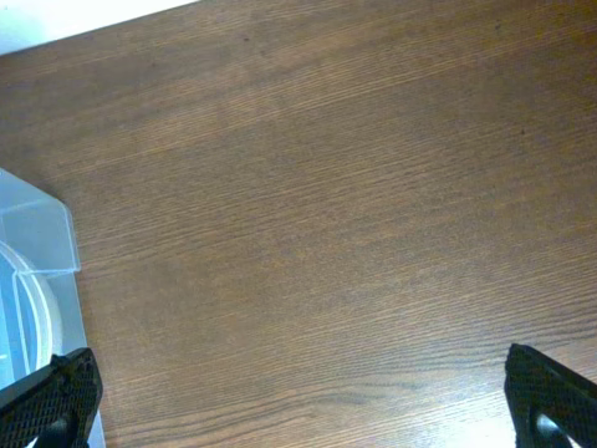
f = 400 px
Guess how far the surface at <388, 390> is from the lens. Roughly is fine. 35cm
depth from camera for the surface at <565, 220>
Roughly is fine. 37cm
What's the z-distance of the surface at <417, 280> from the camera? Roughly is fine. 36cm
